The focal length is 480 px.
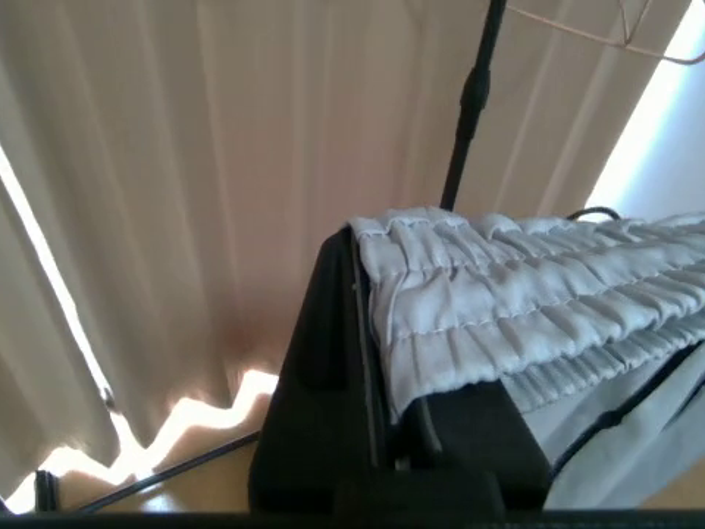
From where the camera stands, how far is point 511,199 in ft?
4.141

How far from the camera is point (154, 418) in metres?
1.025

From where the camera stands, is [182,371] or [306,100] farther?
[182,371]

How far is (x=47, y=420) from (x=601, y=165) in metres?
1.523

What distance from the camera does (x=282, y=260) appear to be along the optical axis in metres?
0.945

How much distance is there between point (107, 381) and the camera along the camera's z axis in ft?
2.875

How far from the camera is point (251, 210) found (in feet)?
2.791

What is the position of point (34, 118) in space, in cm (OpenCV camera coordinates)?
(-37.9, -17.4, 55.4)

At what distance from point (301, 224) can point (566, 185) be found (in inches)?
33.26

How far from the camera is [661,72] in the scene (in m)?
1.250

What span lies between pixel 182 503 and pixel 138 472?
0.121 m

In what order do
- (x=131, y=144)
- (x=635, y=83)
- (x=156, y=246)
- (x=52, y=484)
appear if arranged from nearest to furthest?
(x=131, y=144)
(x=156, y=246)
(x=52, y=484)
(x=635, y=83)

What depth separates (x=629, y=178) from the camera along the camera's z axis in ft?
4.622

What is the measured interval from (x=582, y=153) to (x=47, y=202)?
49.06 inches

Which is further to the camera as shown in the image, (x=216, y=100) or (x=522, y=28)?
(x=522, y=28)

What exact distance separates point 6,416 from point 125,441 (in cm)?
23.4

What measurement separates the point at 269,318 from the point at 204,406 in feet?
0.887

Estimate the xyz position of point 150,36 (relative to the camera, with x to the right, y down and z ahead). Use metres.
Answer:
(-0.241, -0.273, 0.561)

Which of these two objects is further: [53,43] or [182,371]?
[182,371]

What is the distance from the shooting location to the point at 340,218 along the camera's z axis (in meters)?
0.974

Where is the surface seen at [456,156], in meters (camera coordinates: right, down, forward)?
(0.152, -0.161, 0.719)

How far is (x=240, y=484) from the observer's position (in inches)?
39.91

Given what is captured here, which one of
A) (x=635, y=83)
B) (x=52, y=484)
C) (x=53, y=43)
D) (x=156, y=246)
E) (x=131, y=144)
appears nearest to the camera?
(x=53, y=43)
